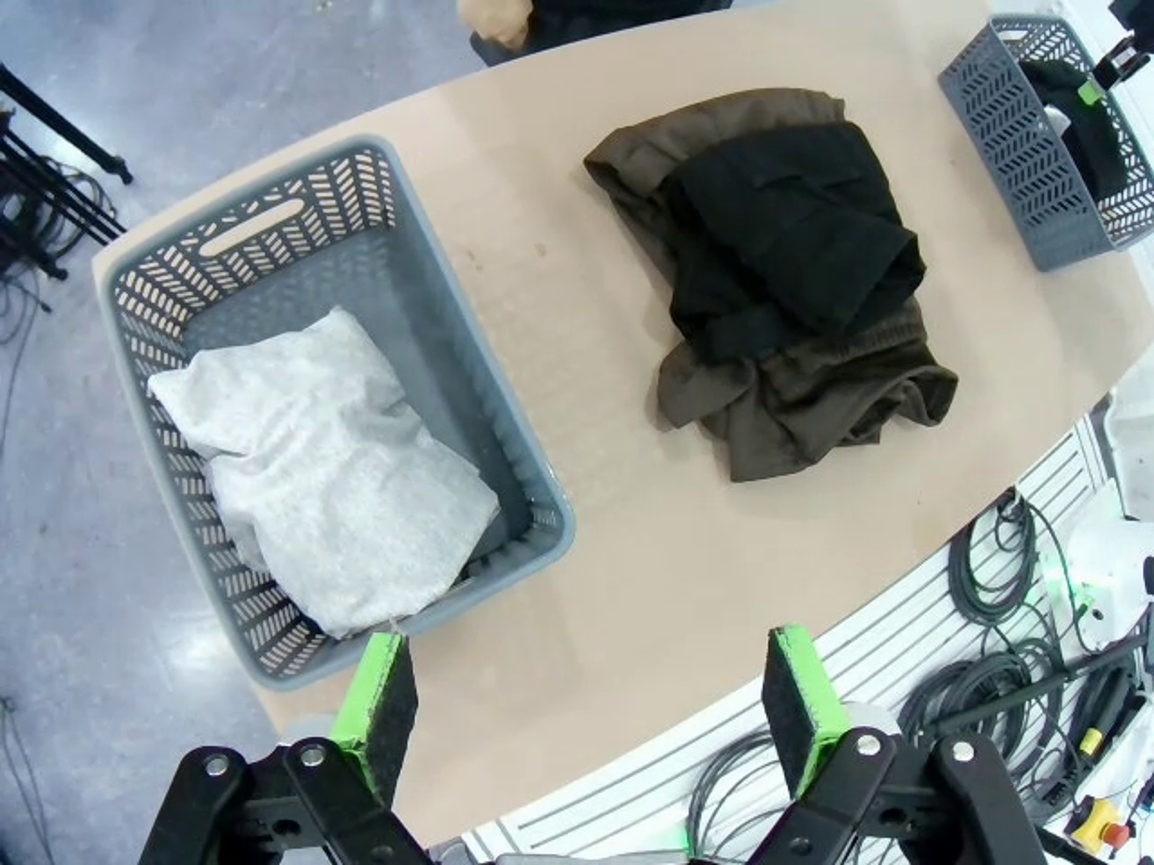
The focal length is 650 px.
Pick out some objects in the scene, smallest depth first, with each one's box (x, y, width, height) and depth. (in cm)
- light gray folded cloth: [150, 308, 348, 330], 36.6 cm
- black folded cloth: [664, 123, 261, 241], 43.2 cm
- gray plastic basket: [97, 139, 476, 551], 47.7 cm
- dark brown folded cloth: [584, 88, 260, 195], 48.3 cm
- black folded cloth: [1021, 61, 106, 141], 50.9 cm
- dark brown folded cloth: [658, 299, 299, 182], 51.3 cm
- gray plastic basket: [939, 16, 215, 254], 56.3 cm

